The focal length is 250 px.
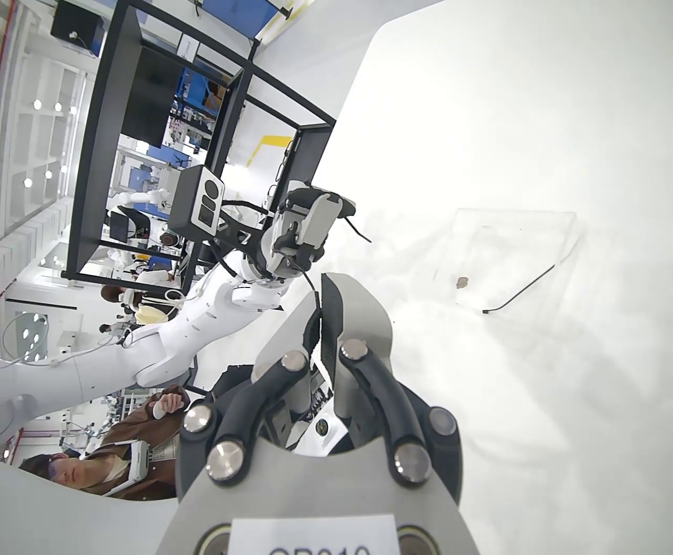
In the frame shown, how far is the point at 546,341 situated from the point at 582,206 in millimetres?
118

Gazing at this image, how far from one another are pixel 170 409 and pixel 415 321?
122.9 centimetres

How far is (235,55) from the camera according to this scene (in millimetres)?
670

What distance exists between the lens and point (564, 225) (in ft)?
0.678

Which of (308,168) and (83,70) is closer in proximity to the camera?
(308,168)

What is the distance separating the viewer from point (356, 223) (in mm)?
429

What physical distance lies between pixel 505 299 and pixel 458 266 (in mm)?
59

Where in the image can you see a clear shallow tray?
(570,230)

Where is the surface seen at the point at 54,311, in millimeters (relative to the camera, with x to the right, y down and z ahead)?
(-4261, 577, 3624)

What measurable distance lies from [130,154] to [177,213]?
4458mm

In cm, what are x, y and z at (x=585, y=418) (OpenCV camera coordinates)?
(19.1, 10.8, 17.4)

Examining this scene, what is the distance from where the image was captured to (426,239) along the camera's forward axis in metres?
0.316

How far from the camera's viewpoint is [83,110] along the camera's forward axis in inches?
138.28

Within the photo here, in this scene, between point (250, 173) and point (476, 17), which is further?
point (250, 173)

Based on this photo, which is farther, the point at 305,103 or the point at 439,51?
the point at 305,103

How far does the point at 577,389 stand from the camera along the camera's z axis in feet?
0.596

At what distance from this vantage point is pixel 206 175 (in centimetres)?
24.0

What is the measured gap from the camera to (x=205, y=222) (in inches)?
9.31

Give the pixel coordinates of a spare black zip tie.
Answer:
[520, 293]
